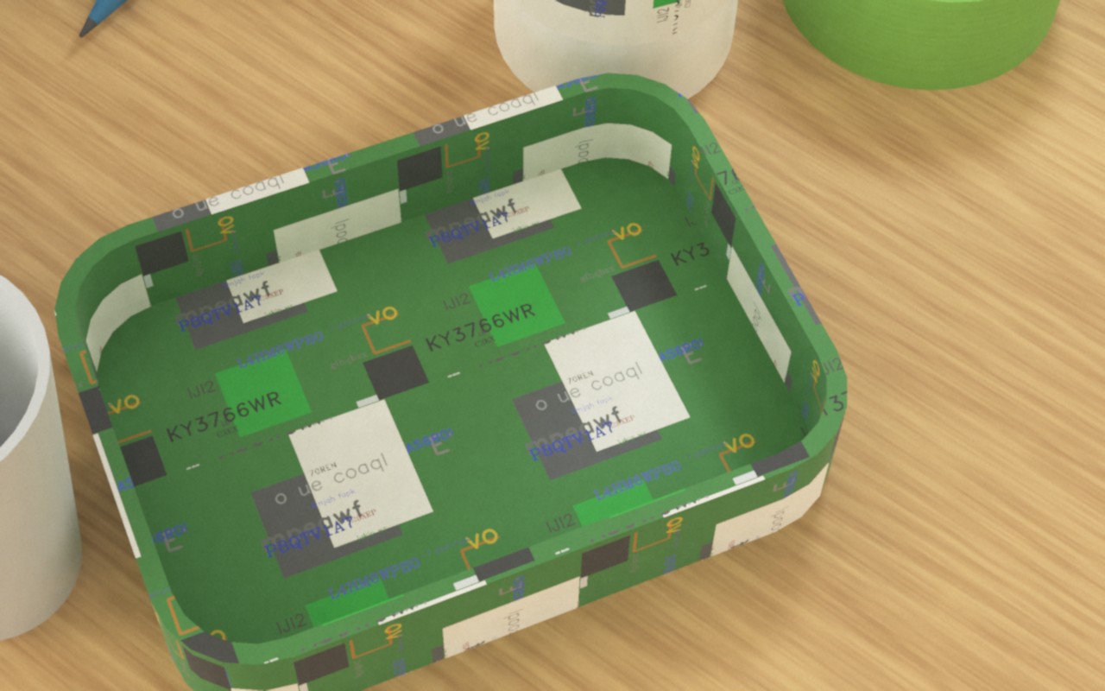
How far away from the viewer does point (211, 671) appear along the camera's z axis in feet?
1.949

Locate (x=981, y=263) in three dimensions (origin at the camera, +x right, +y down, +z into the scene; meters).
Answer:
(0.147, -0.028, 0.707)

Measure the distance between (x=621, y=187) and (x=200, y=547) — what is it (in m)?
0.193

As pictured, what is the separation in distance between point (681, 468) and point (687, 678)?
0.231 ft

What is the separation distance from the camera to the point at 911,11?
0.712m

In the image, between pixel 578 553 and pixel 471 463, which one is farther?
pixel 471 463

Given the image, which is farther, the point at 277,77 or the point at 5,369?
the point at 277,77

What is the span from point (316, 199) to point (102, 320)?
0.080 meters

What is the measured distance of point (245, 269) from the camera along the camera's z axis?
2.280 ft

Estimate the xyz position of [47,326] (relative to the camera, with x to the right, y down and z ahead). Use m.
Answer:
(-0.168, -0.006, 0.689)

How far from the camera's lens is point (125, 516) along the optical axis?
0.606m

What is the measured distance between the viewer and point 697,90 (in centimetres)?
74.2

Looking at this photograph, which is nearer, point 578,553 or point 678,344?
point 578,553

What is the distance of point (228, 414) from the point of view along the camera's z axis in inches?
26.35

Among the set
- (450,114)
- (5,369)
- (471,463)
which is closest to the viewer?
(5,369)

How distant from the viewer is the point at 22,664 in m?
0.627

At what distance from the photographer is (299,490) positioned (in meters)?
0.655

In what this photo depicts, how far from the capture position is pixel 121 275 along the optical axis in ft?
2.192

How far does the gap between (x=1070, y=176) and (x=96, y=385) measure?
0.343 m

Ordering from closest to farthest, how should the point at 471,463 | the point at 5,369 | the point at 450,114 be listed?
the point at 5,369, the point at 471,463, the point at 450,114

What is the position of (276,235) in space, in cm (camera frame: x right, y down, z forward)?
(-9.1, -3.7, 68.6)

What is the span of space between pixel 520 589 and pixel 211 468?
11.5cm

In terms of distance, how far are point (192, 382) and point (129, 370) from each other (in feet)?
0.070
